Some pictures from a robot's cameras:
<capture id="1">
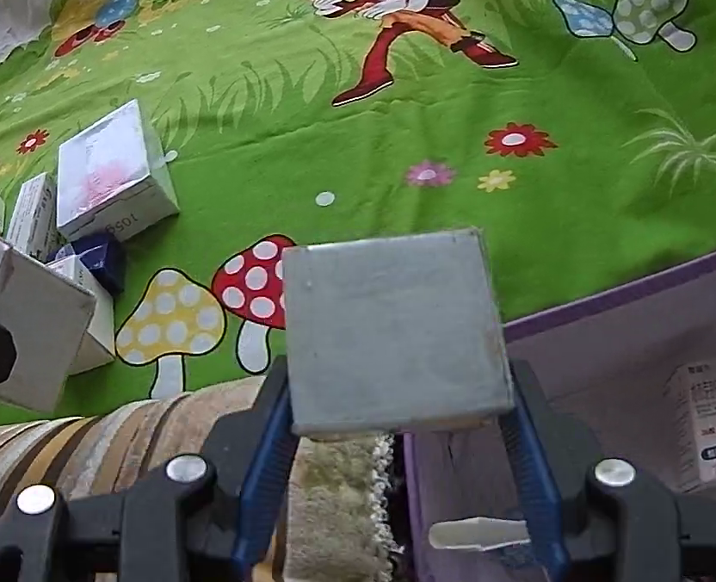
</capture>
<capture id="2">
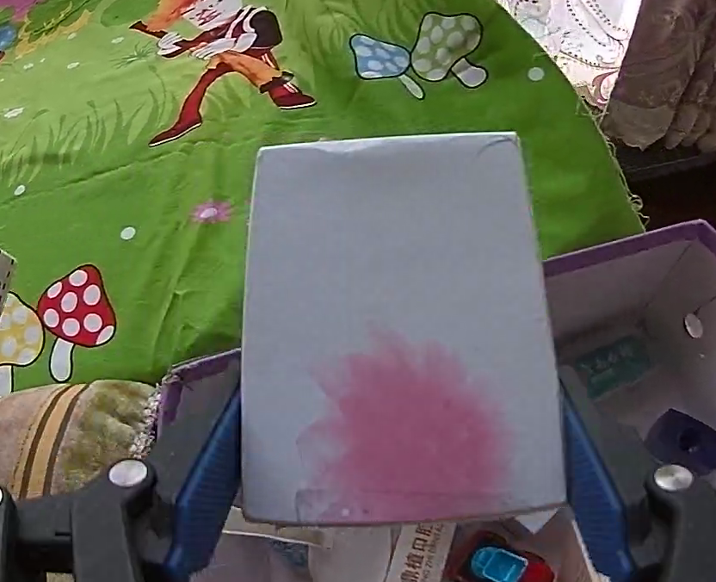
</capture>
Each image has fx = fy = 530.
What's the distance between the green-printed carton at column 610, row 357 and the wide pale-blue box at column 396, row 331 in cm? 27
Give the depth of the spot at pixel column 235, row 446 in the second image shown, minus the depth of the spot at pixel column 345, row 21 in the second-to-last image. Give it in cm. -27
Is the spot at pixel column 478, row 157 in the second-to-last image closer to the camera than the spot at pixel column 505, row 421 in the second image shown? no
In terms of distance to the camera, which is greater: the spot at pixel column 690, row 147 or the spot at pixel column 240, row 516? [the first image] spot at pixel column 690, row 147
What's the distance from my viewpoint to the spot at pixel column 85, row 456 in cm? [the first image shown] 16
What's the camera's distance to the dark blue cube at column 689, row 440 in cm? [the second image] 28
